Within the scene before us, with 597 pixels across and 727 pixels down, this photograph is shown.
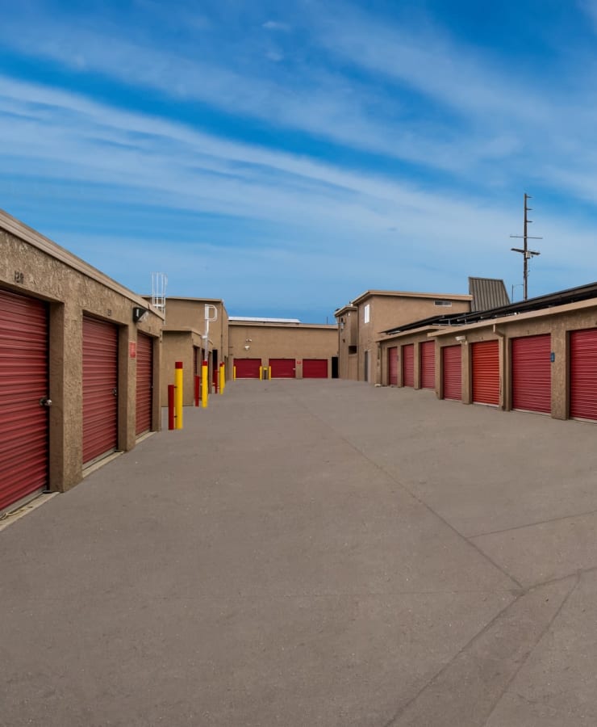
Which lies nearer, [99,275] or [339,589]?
[339,589]

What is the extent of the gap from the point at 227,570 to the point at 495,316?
68.3 ft

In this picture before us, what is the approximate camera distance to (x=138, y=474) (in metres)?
6.61

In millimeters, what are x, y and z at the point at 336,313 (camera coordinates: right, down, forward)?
(3743, -5031, 42000)

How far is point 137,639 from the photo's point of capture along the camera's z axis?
2.61m

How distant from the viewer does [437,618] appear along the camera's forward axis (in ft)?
9.34

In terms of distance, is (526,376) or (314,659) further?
(526,376)

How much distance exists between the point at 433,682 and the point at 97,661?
189cm

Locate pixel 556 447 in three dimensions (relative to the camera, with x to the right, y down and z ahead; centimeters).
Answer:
(500, 162, 816)

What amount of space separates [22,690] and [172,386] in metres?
9.69

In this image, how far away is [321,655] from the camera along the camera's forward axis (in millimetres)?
2477

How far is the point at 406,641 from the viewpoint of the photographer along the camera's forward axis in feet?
8.55

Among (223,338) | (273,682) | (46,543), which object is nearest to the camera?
(273,682)

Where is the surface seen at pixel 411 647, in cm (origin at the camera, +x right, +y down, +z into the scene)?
(68, 172, 255)

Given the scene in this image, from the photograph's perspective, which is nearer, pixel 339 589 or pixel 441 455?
pixel 339 589

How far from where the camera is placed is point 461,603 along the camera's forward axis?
3006 millimetres

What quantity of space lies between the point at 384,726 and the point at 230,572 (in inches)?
69.1

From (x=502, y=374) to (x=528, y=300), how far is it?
10.8 ft

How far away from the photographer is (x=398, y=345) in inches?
1043

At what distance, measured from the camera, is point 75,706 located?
83.4 inches

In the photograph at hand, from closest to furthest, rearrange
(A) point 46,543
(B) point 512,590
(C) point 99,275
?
(B) point 512,590 < (A) point 46,543 < (C) point 99,275

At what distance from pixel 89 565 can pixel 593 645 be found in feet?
12.2

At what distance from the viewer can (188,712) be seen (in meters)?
2.08
